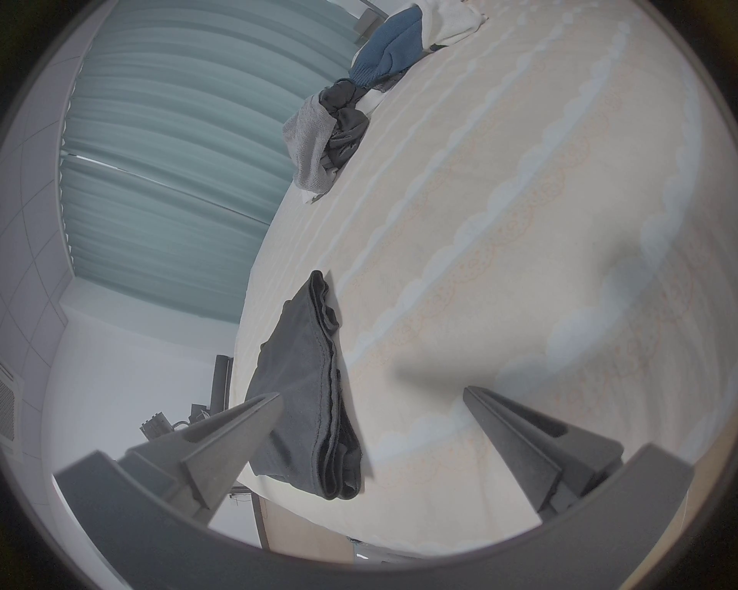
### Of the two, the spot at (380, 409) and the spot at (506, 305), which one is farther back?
The spot at (380, 409)

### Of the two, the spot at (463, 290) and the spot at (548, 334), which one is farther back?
The spot at (463, 290)

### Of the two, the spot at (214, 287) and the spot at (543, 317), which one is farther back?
The spot at (214, 287)

